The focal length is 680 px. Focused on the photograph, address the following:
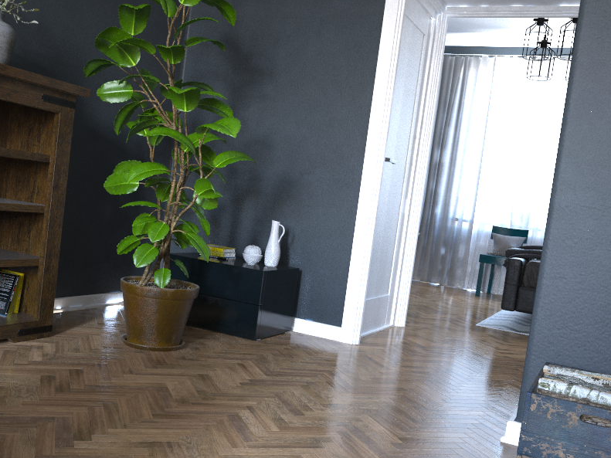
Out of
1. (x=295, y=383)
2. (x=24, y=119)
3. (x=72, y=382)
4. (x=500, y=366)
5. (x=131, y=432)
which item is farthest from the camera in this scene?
(x=500, y=366)

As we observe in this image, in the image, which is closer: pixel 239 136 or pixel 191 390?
pixel 191 390

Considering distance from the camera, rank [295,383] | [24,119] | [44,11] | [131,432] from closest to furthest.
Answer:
1. [131,432]
2. [295,383]
3. [24,119]
4. [44,11]

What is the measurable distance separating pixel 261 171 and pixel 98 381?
6.57 feet

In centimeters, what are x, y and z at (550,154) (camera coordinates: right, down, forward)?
(280, -84, 792)

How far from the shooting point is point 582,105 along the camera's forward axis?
2.46m

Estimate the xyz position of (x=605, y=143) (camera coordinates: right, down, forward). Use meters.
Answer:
(1.05, -0.30, 2.43)

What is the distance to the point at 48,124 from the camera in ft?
10.4

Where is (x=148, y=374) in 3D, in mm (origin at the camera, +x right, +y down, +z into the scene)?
(-643, 596, 2781)

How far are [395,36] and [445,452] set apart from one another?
2.44 metres

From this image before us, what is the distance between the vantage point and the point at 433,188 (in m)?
8.49

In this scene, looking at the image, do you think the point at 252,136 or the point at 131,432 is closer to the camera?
the point at 131,432

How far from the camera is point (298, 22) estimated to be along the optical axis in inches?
165

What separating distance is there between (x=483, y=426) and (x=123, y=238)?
2493 millimetres

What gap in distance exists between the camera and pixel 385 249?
450cm

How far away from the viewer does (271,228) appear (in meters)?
3.95

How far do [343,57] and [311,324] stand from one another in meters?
1.59

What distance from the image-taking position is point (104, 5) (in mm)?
3823

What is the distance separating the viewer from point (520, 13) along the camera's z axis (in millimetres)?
4561

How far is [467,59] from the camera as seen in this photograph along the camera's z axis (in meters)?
8.31

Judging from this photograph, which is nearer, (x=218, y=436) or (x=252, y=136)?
(x=218, y=436)

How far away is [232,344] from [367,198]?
1147mm

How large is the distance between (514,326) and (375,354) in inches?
88.0
